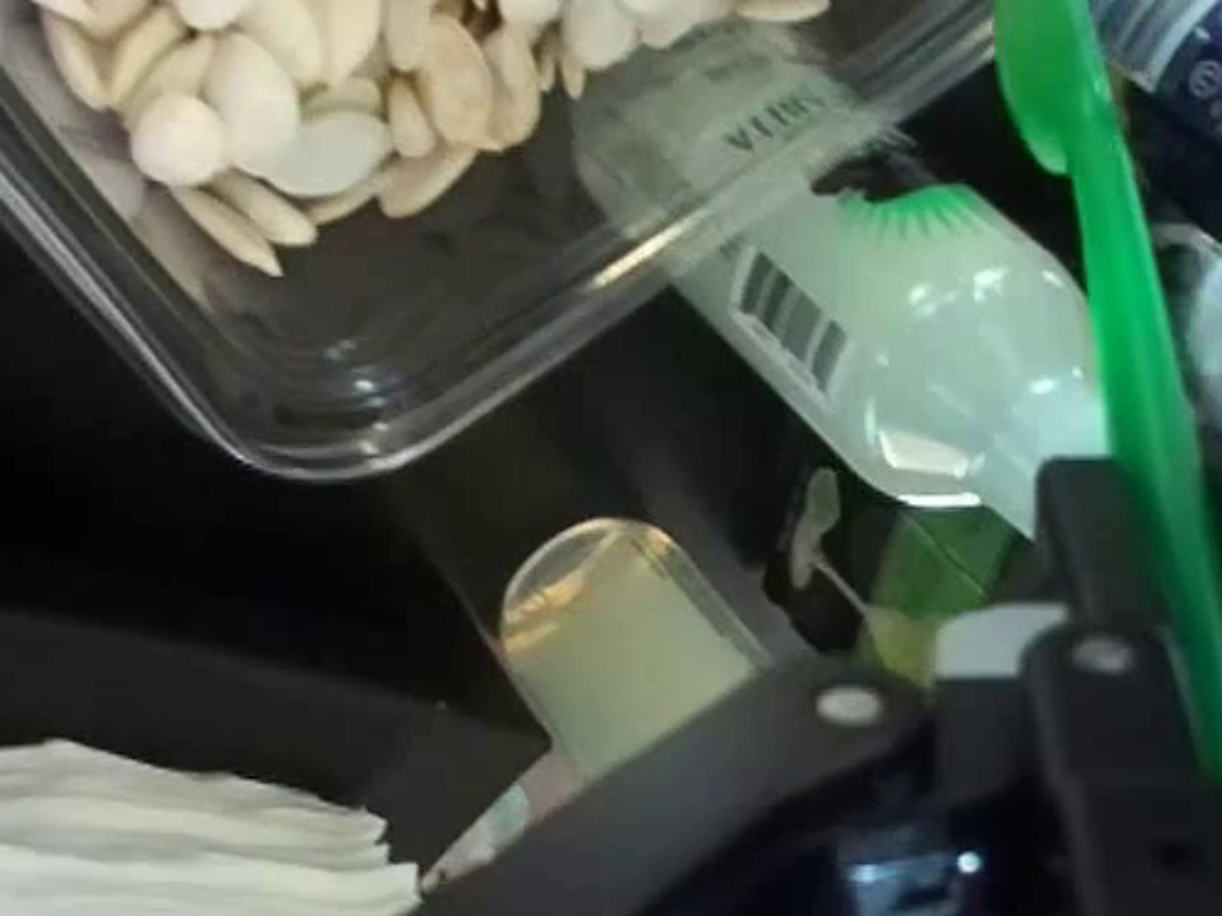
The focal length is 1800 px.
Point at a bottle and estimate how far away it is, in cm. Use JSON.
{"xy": [887, 297], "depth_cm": 28.2}
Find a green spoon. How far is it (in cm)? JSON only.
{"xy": [1147, 456], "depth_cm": 16.4}
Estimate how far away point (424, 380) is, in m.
0.268
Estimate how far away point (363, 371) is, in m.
0.263
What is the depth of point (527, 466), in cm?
38.8
